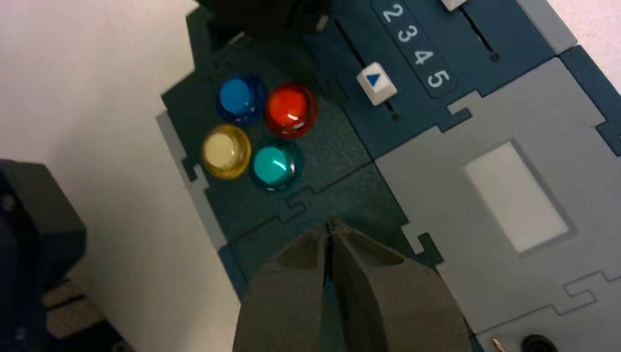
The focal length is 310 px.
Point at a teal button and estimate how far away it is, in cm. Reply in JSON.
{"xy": [270, 165], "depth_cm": 17.7}
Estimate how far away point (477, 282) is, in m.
0.15
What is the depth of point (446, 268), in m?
0.16
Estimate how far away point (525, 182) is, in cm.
15.0
